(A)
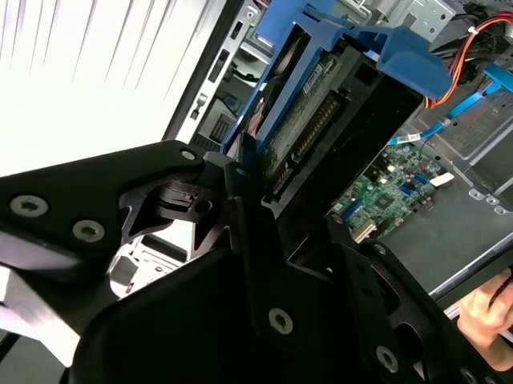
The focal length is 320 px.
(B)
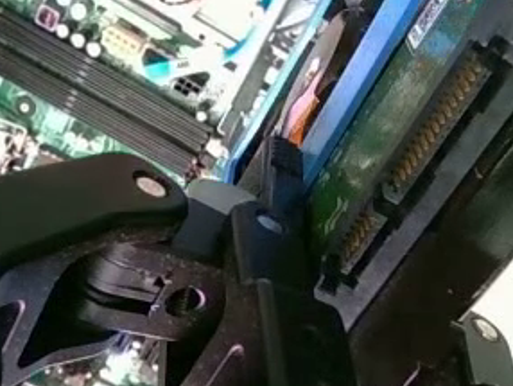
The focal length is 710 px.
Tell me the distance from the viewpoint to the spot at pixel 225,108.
40cm
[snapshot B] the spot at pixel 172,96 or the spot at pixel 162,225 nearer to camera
The spot at pixel 162,225
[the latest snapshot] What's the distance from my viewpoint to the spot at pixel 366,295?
12cm
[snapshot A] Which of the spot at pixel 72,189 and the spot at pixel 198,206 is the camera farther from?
The spot at pixel 198,206
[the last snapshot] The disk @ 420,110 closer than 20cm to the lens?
Yes
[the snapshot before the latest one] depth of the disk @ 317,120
11cm
